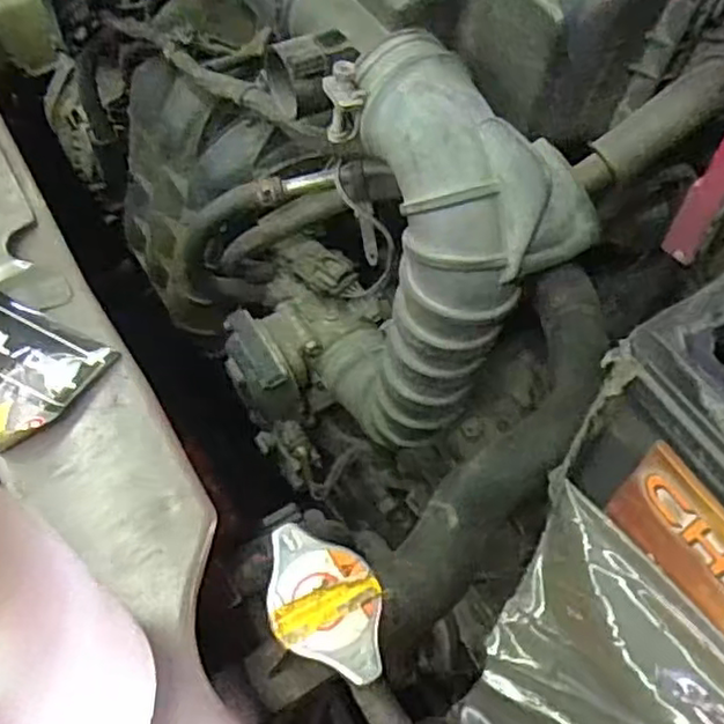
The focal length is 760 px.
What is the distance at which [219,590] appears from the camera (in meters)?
0.357

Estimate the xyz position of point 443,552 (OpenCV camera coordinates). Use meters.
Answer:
(0.039, 0.092, 0.369)

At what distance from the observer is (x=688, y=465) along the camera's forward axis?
0.286m

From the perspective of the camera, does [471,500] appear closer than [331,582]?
No

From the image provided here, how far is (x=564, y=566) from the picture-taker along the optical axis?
360 mm

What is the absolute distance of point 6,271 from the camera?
36.9cm

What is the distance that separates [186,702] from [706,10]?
1.139 ft

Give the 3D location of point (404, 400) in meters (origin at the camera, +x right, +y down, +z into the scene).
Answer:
(0.024, 0.022, 0.428)

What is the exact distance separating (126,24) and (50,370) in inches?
11.86

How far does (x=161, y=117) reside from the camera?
0.553 metres

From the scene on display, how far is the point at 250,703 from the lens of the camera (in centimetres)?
33.3

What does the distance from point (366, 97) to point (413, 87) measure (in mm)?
22

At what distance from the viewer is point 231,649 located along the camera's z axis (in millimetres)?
344

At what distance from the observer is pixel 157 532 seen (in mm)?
309

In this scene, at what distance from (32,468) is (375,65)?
0.780 ft

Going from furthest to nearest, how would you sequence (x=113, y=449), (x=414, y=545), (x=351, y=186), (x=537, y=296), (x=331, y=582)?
(x=537, y=296) → (x=351, y=186) → (x=414, y=545) → (x=113, y=449) → (x=331, y=582)

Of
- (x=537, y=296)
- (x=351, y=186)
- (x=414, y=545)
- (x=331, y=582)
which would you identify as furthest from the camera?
(x=537, y=296)

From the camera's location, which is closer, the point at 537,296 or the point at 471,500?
the point at 471,500

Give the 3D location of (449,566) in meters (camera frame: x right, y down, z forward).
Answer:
(0.042, 0.098, 0.366)

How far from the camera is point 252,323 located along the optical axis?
0.512 metres

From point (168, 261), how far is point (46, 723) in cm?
39.9

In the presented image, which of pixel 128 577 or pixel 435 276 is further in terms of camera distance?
pixel 435 276

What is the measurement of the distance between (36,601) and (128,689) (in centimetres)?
7.7
